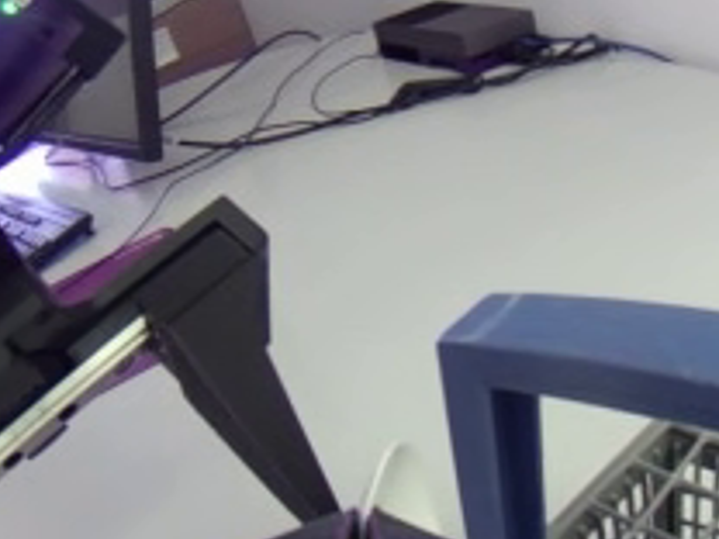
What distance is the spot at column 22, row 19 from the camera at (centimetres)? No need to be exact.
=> 21 centimetres
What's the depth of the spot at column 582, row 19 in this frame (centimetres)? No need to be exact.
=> 94 centimetres
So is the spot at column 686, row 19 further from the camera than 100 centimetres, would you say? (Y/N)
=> N
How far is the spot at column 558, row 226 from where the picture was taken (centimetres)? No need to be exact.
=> 58 centimetres
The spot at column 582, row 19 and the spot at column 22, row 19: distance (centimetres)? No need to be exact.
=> 86 centimetres
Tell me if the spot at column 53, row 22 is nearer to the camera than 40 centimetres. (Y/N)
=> Y
